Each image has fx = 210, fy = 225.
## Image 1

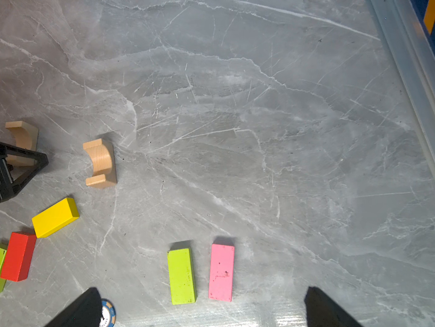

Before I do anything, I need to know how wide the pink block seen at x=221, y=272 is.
2.8 cm
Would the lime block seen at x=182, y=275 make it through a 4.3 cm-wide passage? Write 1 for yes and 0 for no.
1
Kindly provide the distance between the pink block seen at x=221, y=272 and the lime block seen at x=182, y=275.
4.9 cm
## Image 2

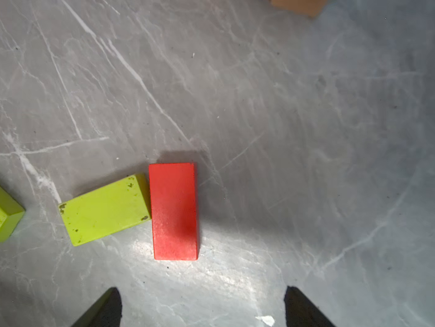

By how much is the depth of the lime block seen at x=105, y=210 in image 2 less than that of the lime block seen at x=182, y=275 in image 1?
11.9 cm
